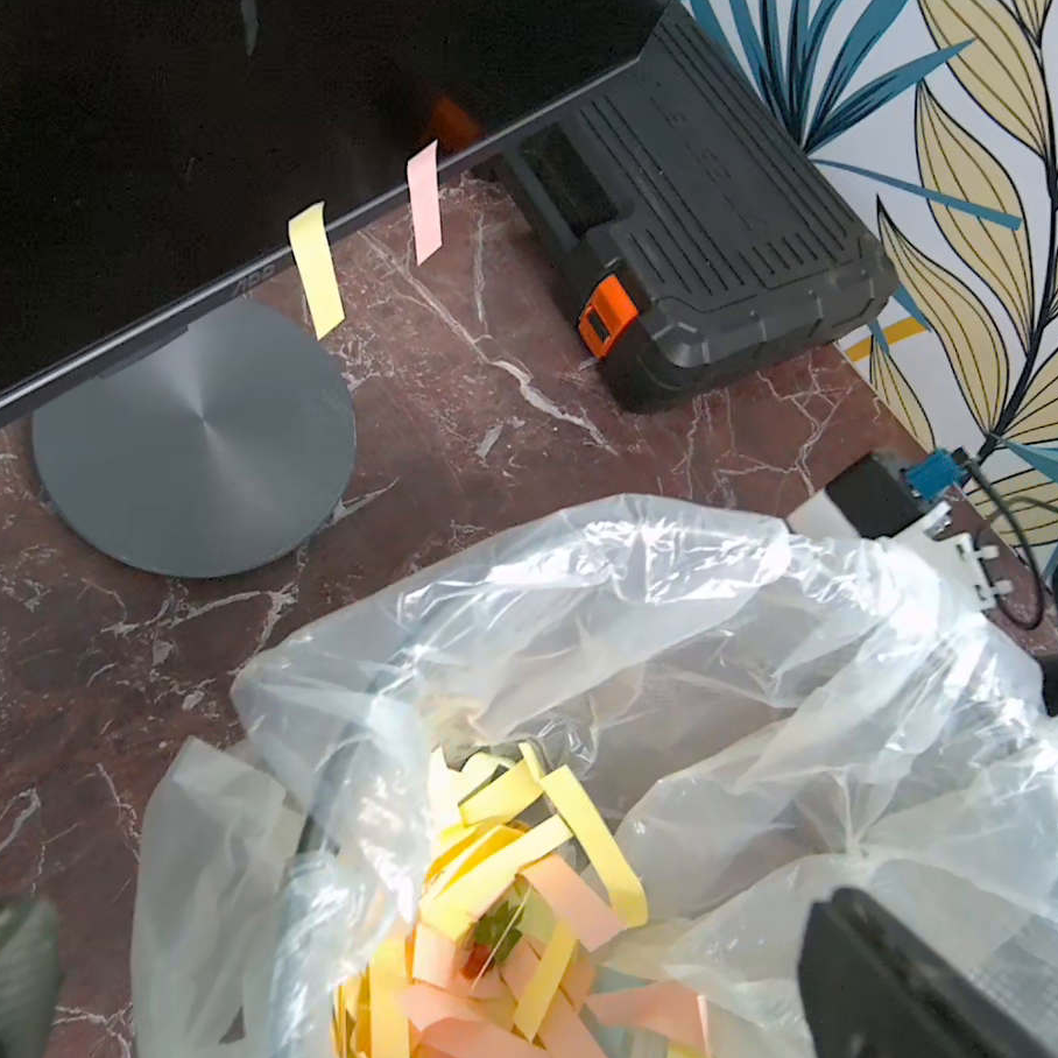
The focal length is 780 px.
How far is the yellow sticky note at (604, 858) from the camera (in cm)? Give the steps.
True span ≈ 8.0 cm
Opposite edges: (553, 771), (644, 924)
Span in the image = √((644 − 553)² + (924 − 771)²) = 178 px
Depth = focal length × true span ÷ span in the image = 780 × 8.0 ÷ 178 = 35.1 cm
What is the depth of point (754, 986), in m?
0.311
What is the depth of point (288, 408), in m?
0.521
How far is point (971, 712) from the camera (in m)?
0.253
